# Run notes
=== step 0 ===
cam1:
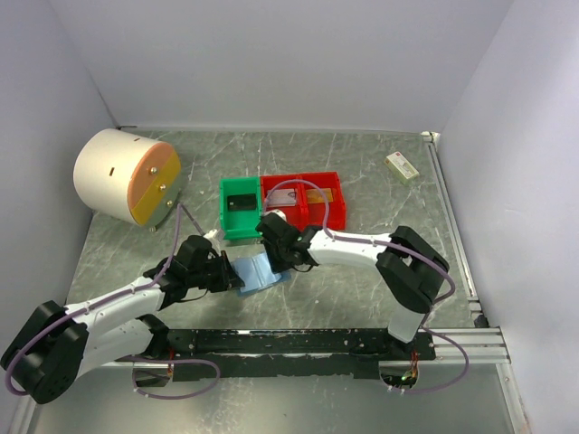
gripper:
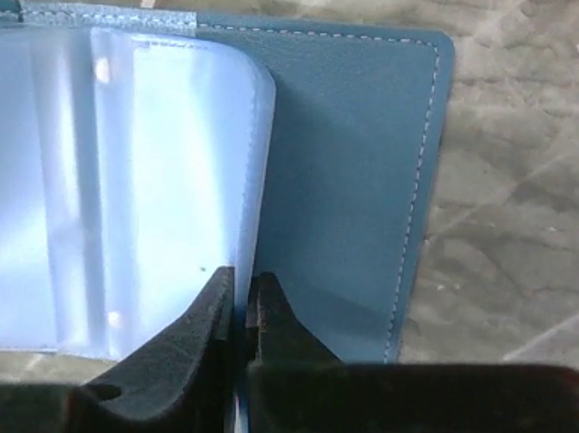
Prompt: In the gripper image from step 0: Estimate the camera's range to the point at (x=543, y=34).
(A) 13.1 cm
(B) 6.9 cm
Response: A

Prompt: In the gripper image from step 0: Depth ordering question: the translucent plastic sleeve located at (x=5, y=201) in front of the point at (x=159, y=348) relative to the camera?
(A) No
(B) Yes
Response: A

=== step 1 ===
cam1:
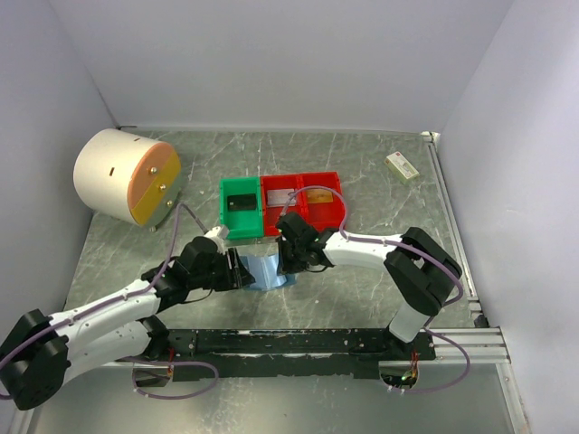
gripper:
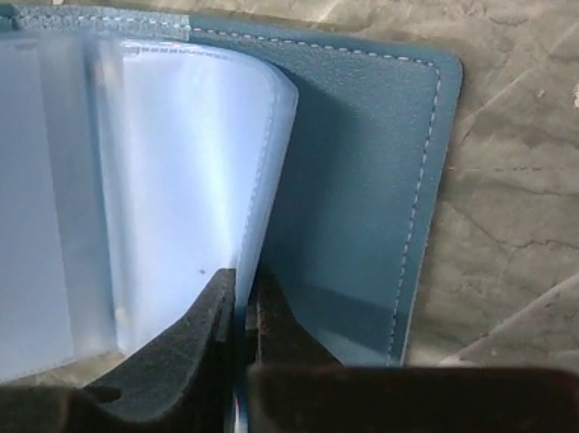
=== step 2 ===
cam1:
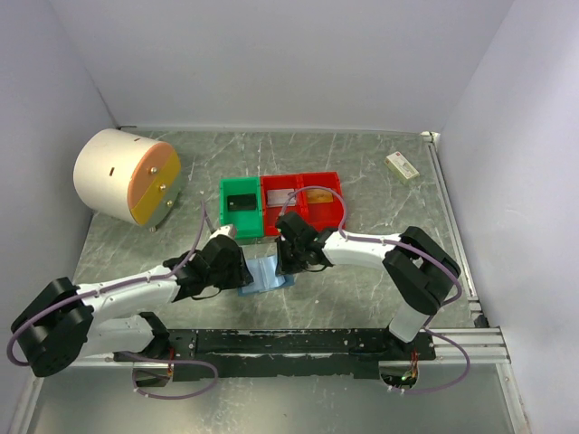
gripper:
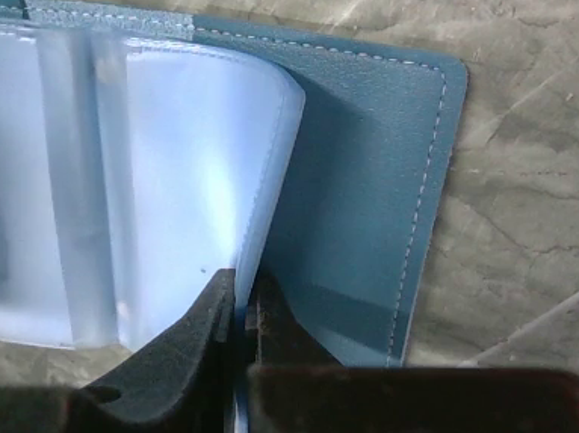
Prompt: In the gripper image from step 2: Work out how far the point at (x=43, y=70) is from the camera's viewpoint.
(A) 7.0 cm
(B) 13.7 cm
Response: B

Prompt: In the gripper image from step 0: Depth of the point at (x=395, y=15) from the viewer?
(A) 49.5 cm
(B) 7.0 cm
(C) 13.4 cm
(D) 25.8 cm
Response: C

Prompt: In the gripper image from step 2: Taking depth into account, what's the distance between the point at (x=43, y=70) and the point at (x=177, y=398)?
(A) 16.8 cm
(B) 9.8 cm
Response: B

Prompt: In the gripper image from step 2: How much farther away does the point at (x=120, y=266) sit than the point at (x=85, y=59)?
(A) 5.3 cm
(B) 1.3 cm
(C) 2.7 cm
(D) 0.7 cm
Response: C

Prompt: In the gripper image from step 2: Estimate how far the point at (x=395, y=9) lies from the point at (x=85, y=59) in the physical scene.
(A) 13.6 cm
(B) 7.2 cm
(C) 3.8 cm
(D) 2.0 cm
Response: B

